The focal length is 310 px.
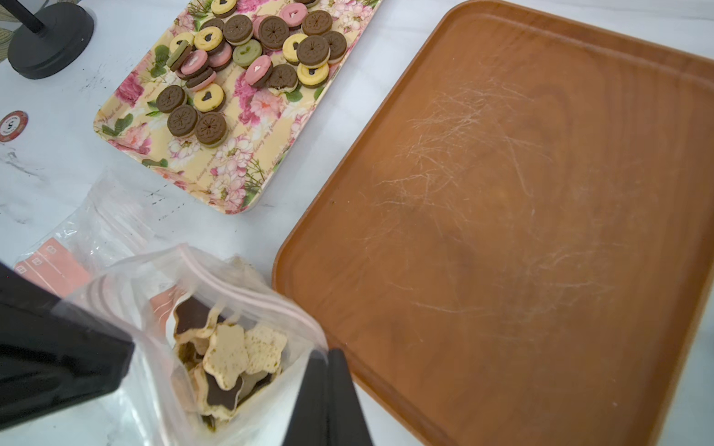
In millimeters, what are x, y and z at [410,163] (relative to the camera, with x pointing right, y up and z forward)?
(40, 45, 245)

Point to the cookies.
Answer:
(230,356)

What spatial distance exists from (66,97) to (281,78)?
10.80 inches

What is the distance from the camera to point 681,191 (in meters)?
0.221

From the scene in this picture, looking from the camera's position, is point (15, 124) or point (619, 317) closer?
point (619, 317)

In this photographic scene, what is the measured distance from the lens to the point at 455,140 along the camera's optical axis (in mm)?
247

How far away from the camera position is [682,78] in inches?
9.62

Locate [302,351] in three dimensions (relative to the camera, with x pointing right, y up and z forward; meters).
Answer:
(-0.026, -0.054, 0.143)

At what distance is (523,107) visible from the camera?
24.9cm

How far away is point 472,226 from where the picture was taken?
0.226m

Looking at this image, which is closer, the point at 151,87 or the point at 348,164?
the point at 348,164

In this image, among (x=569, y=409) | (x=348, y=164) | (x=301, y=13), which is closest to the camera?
(x=569, y=409)

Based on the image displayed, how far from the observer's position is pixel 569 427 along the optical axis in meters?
0.190

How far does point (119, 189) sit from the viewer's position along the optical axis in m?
0.262

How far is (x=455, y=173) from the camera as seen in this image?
238 millimetres

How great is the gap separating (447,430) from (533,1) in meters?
0.334

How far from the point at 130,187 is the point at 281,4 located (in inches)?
9.43

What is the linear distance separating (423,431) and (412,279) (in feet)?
0.266
